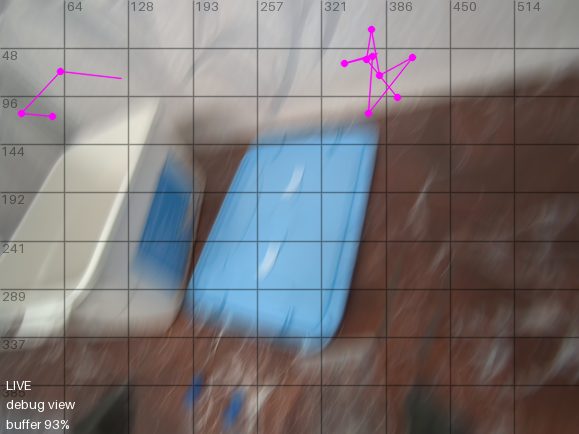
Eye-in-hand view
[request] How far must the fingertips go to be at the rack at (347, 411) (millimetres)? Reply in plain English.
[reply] Straight-line range from the fingertips to the rack at (347, 411): 234 millimeters.
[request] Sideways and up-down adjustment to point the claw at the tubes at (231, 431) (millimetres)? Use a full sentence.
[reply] Aiming the tool tip at the tubes at (231, 431) without moving forward requires 37 millimeters left and 244 millimeters down.
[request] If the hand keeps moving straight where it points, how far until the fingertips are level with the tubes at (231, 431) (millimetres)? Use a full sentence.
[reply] Only counting the approach direction, the tubes at (231, 431) are forward of the fingertip plane by 129 millimeters.
